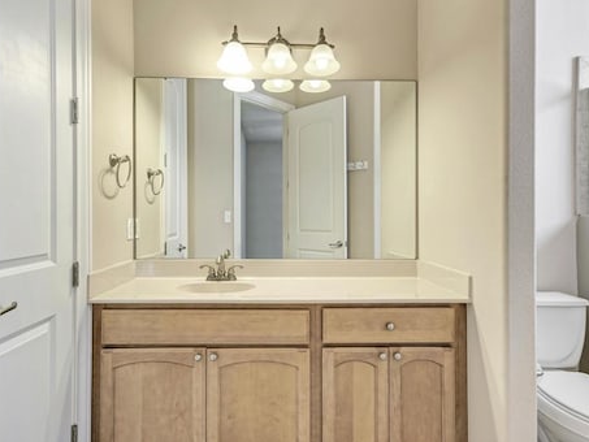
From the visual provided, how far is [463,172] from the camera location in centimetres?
172

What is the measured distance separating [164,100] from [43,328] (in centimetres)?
131

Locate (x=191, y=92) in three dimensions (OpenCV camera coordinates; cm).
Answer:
(-56, -69, 218)

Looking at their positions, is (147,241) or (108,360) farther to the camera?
(147,241)

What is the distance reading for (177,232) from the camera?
2.19m

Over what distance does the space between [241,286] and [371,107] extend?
1.19 meters

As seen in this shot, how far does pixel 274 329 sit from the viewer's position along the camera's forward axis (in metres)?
1.67

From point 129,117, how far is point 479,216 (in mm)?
1716

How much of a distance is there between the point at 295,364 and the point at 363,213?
92 centimetres

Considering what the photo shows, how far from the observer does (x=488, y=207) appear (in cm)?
152

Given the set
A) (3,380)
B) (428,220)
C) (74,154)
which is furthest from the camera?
(428,220)

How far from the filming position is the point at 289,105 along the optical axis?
2219 millimetres

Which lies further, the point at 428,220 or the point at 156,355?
the point at 428,220

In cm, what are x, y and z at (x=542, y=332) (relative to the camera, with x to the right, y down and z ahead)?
(122, 55, 207)

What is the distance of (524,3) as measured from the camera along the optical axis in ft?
4.56

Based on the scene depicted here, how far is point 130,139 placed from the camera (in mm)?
2078

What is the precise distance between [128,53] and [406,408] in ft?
6.92

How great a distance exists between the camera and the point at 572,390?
1.76 m

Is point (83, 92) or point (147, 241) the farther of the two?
point (147, 241)

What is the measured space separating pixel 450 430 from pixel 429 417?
0.32ft

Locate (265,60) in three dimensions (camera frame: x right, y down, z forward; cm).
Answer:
(-15, -86, 216)

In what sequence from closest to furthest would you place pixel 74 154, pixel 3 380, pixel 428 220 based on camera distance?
1. pixel 3 380
2. pixel 74 154
3. pixel 428 220

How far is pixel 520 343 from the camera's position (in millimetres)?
1427
